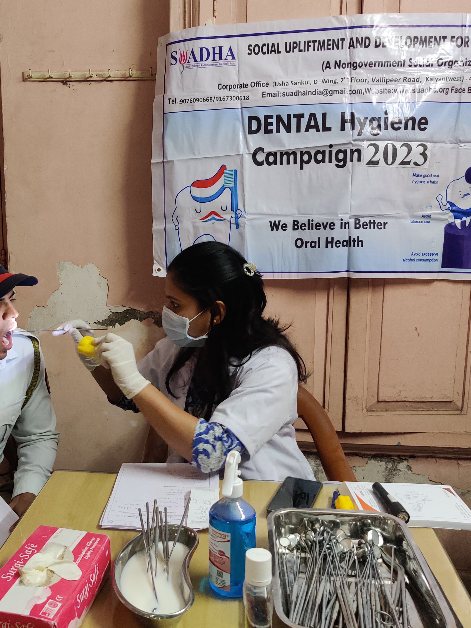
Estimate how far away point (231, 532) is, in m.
0.985
